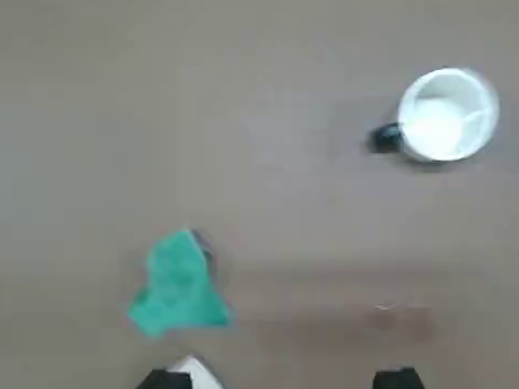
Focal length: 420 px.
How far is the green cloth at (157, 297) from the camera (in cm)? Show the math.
Real span ~ 10.8 cm
Opposite edges: (128, 310), (209, 275)
Apparent span = sqrt((209 - 128)**2 + (310 - 275)**2) = 88 px
Depth = focal length * real span / apparent span = 420 * 10.8 / 88 = 51.5 cm
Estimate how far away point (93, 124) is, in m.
0.540
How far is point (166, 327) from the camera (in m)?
0.571
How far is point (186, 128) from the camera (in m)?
0.537
